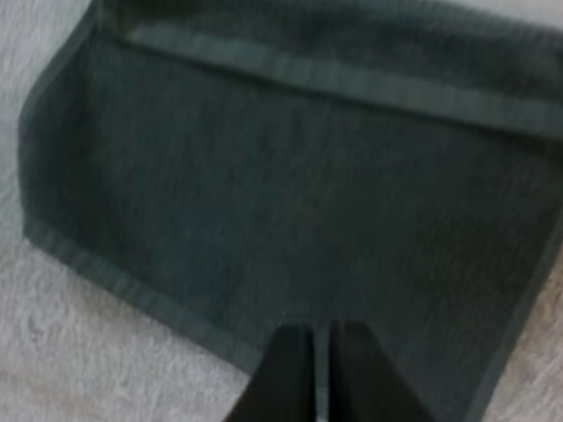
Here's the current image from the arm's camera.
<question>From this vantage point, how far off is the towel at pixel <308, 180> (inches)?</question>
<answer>It's about 13.9 in away.</answer>
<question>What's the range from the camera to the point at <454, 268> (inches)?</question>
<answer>The depth is 13.1 in.</answer>
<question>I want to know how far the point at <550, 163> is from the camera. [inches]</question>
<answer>The camera is 13.0 in from the point at <550, 163>.</answer>
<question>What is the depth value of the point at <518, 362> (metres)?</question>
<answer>Maybe 0.324 m.</answer>
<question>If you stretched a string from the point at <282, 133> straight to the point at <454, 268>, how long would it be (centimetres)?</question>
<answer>Best guess: 11.2 cm.</answer>
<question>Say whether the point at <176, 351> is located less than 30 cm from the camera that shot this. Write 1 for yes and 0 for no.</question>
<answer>0</answer>
